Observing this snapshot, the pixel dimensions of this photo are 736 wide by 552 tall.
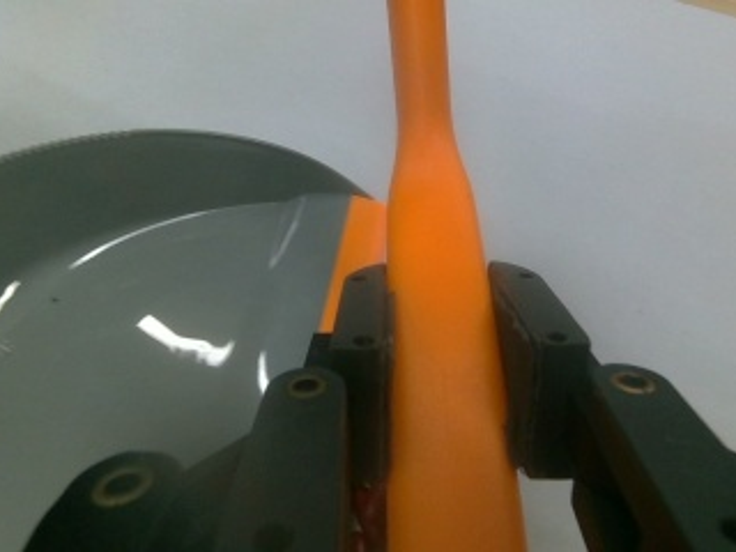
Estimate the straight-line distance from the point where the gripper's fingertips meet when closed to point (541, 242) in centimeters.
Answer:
10.3

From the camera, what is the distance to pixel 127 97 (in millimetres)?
265

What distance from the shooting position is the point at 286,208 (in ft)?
0.688

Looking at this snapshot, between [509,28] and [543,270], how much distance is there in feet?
0.624

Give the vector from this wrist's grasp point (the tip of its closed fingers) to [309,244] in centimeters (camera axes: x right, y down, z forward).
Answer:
(-3.7, -1.8, 8.5)

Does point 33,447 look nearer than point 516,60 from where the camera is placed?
Yes

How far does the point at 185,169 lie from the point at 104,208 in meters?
0.033

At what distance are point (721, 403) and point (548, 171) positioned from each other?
0.382 feet

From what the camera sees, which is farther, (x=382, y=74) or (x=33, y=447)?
(x=382, y=74)

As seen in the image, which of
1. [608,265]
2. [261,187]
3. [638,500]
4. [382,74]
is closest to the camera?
[638,500]

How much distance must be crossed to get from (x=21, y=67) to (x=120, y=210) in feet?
0.521

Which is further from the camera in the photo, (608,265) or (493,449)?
(608,265)

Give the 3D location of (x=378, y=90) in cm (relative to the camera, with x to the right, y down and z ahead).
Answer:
(0.6, -9.8, 26.5)

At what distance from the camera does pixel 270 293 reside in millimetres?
184

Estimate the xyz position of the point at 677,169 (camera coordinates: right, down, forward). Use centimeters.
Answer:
(14.2, -4.9, 22.2)

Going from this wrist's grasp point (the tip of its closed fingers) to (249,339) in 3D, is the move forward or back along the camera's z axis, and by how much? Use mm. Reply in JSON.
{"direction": "forward", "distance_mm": 60}

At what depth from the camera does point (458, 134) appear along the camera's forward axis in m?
0.241

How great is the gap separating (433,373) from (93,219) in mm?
164

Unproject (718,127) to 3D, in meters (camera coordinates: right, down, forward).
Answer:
(0.175, -0.074, 0.239)

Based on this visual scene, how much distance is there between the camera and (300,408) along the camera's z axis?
6.6 centimetres

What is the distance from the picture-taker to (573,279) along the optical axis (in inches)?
7.30

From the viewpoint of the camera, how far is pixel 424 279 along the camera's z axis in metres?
0.101

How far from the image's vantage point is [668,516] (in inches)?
1.83

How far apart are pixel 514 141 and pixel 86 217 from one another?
18.6 cm

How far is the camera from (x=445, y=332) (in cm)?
9.1

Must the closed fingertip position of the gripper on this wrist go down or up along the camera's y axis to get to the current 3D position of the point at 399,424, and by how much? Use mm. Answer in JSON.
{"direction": "down", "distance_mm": 18}

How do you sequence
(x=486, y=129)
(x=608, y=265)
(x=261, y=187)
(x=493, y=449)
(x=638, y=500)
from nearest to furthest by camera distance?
(x=638, y=500) < (x=493, y=449) < (x=608, y=265) < (x=261, y=187) < (x=486, y=129)
